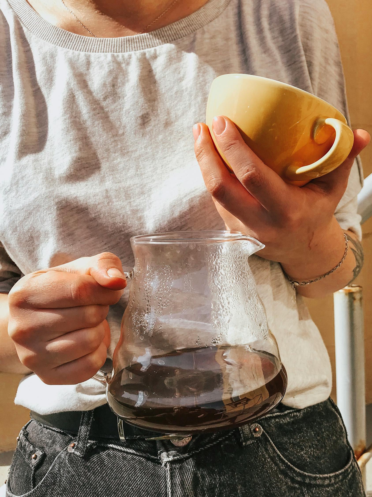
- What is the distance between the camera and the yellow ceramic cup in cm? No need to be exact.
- The z-distance from the camera to the yellow ceramic cup is 36 centimeters.
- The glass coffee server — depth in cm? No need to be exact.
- The glass coffee server appears at a camera distance of 37 centimeters.
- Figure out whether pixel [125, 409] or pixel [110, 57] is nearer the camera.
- Measured from the camera, the closer of pixel [110, 57] and pixel [125, 409] is pixel [125, 409].
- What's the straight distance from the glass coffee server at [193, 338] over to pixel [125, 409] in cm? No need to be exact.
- In the real scene, the glass coffee server at [193, 338] and pixel [125, 409] are separated by 5 centimeters, point to point.
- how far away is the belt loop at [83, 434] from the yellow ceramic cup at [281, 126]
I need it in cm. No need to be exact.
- The actual distance between the yellow ceramic cup at [281, 126] and the belt loop at [83, 434] is close to 28 centimeters.
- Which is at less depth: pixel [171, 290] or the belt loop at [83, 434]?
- Between the belt loop at [83, 434] and pixel [171, 290], the nearer to the camera turns out to be pixel [171, 290].
